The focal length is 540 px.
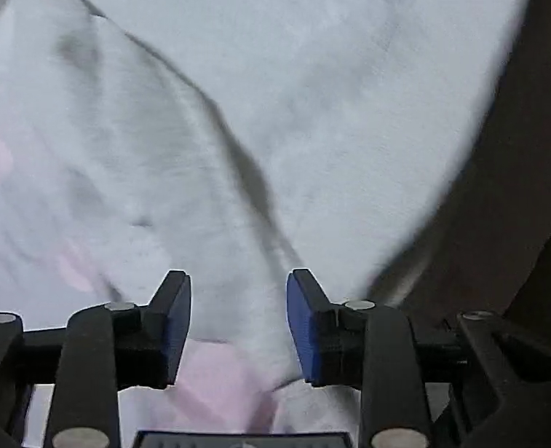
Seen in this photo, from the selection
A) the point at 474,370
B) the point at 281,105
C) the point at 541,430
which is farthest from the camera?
the point at 281,105

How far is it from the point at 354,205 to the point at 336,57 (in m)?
0.08

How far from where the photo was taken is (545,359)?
0.284 feet

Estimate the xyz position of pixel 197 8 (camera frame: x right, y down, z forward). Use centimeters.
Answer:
(-5.0, -13.8, 32.7)

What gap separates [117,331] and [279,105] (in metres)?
0.19

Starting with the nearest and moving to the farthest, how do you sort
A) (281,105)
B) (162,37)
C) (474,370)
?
(474,370) < (281,105) < (162,37)

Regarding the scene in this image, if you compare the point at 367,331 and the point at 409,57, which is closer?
the point at 367,331

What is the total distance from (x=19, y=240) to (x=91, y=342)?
1.025ft

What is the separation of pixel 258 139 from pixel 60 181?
0.16m

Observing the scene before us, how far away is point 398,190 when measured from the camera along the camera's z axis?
0.23m

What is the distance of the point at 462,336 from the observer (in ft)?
0.32

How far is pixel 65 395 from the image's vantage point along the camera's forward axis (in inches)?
2.97

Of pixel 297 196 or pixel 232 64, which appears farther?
pixel 232 64

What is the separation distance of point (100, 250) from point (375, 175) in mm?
179

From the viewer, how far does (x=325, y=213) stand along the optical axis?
243mm

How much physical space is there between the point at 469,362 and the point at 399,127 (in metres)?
0.16

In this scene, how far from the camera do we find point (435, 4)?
245mm

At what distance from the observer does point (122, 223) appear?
1.037ft

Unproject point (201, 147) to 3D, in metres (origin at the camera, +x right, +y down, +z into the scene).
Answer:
(-0.039, -0.040, 0.281)

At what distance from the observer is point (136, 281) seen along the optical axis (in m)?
0.30

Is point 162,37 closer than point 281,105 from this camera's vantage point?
No

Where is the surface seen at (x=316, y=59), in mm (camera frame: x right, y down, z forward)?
(22, -85, 271)

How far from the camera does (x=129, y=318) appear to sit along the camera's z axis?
10.8 cm
